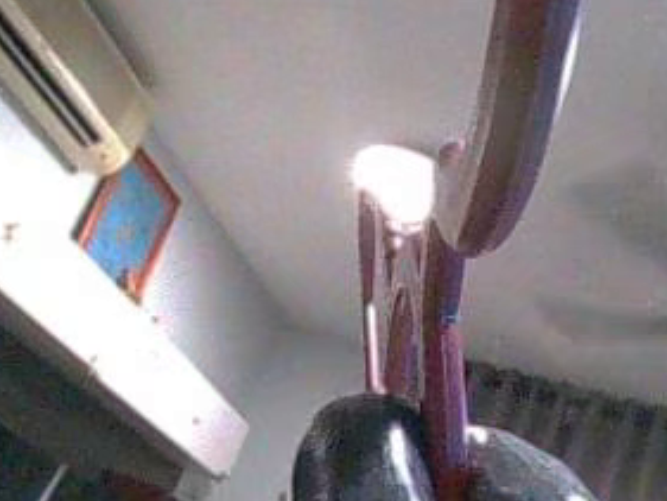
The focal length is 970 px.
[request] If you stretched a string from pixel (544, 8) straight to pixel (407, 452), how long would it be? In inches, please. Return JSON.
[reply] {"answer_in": 1.5}
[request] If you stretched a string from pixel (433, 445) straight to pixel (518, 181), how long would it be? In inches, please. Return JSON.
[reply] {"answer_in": 1.1}
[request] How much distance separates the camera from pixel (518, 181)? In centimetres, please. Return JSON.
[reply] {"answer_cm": 6.9}
